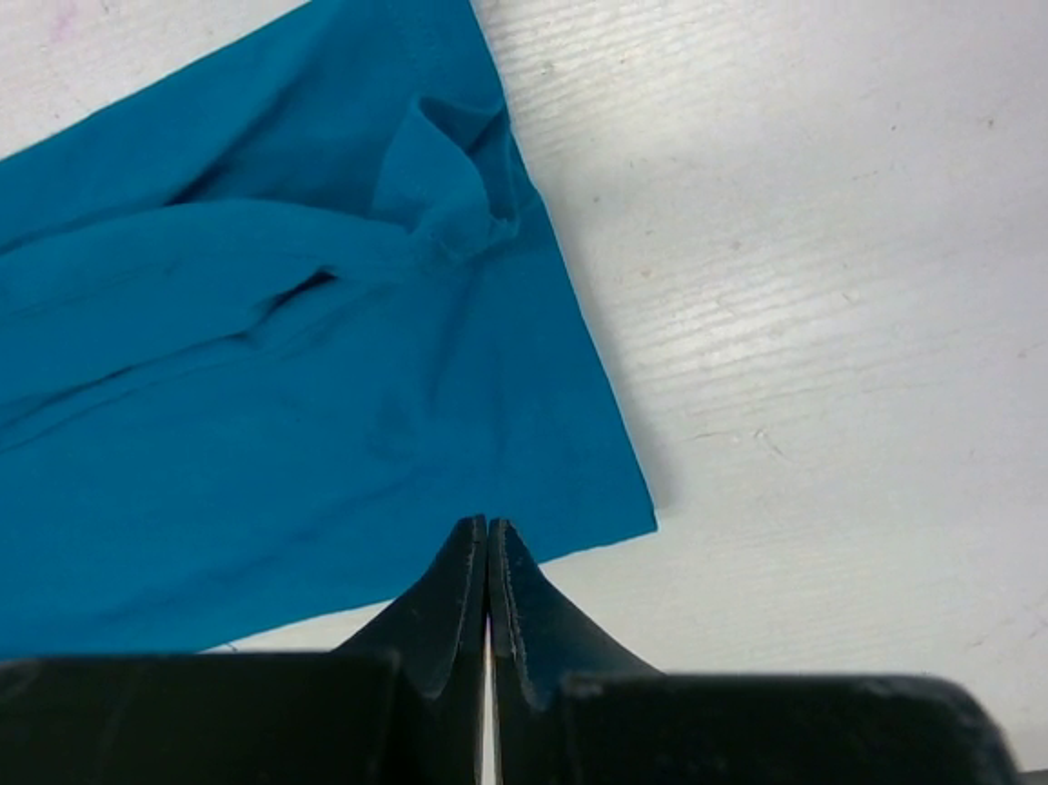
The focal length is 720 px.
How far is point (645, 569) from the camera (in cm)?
26.8
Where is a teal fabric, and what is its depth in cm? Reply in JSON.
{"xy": [244, 335], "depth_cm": 24.2}
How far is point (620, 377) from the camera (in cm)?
24.1
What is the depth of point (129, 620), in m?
0.29
